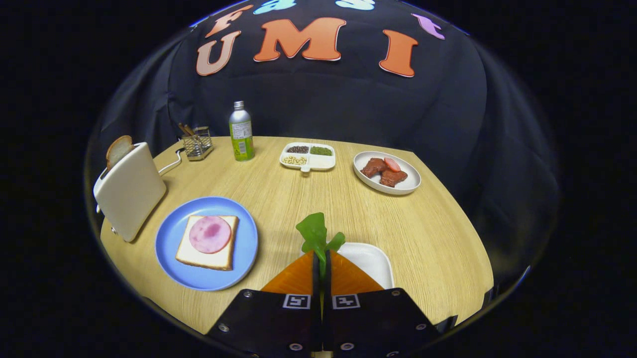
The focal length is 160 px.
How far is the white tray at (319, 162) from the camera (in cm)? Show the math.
True size ≈ 16.3 cm
Edges: (279, 157), (335, 157)
Apparent size = 335 - 279 = 56 px
Distance = focal length × true size / apparent size = 160 × 16.3 / 56 = 46.6 cm
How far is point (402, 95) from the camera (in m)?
0.52
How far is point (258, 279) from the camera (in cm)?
17.9
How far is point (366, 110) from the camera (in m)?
0.59
